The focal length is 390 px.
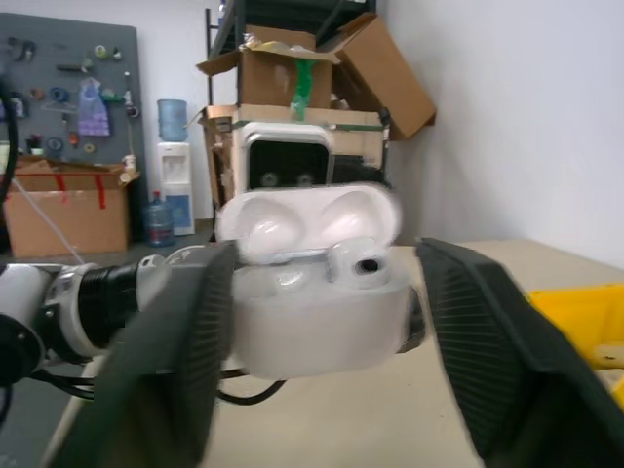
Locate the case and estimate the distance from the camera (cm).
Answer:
[322, 312], 9.1 cm

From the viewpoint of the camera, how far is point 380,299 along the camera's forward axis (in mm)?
92

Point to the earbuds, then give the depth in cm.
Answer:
(356,261), 10.0 cm

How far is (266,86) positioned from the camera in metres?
0.92

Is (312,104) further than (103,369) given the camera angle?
Yes

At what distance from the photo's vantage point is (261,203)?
0.12 metres

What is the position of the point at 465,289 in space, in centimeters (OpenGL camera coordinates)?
(3.0, -1.1, -7.3)

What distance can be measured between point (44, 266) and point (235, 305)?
265 millimetres

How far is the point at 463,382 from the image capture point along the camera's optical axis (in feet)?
0.25

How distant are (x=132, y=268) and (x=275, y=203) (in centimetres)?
19.8

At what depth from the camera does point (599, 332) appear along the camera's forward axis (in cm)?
40.1

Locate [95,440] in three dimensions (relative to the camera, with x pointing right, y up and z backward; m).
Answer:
(-0.030, -0.029, -0.053)

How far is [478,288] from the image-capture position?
6.9 cm

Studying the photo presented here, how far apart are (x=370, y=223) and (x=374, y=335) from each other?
0.05 m

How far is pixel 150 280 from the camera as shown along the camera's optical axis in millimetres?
270

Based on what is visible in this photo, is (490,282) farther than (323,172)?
No

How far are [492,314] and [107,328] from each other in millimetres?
267

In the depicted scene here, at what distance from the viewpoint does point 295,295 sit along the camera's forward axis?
3.75 inches

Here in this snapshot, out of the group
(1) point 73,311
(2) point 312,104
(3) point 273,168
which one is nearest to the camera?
(3) point 273,168
